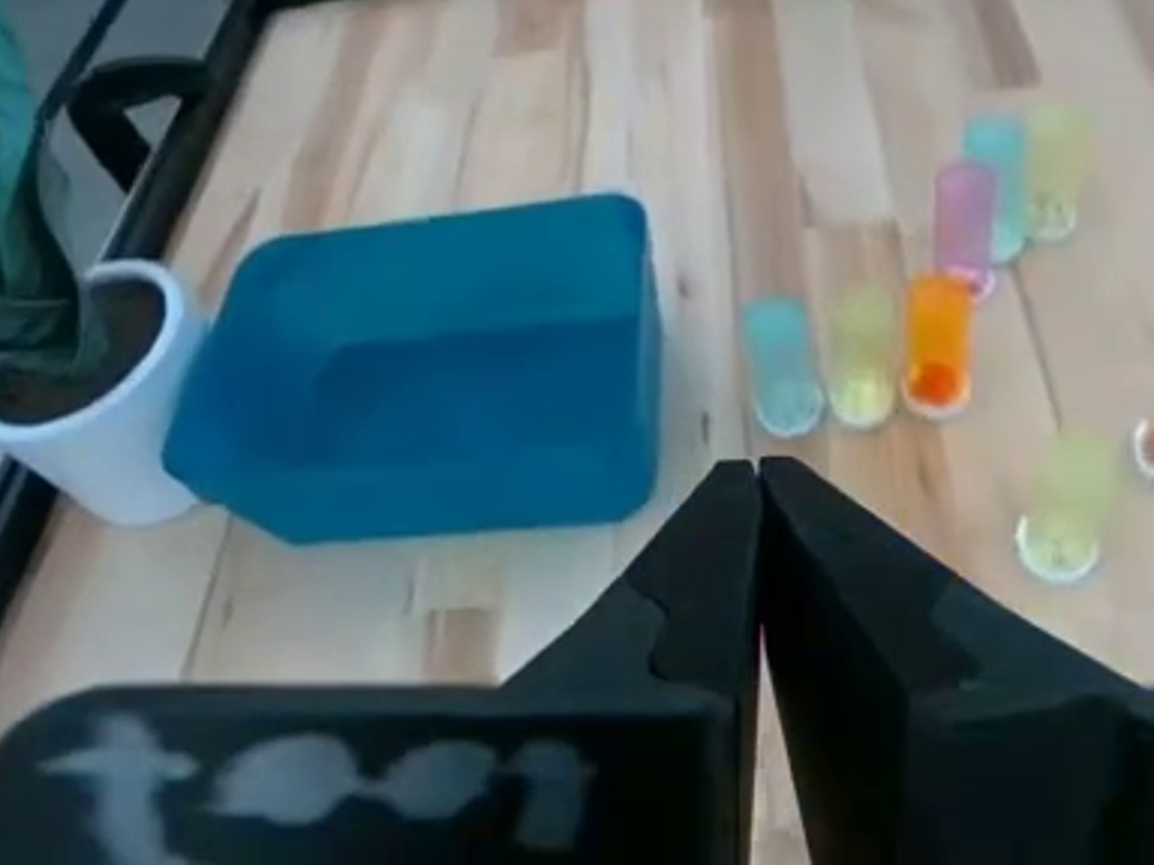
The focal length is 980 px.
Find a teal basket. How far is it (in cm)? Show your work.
Location: (431, 370)
Edge pixels: (398, 223), (422, 534)
Span in the image = sqrt((422 - 398)^2 + (534 - 223)^2) = 312 px
Physical span: about 13.3 cm
Depth = focal length * physical span / span in the image = 980 * 13.3 / 312 = 41.8 cm
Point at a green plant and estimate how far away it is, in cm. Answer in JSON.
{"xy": [88, 385], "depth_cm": 39.5}
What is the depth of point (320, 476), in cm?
35.3
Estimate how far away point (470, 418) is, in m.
0.427
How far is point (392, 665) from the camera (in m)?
0.363
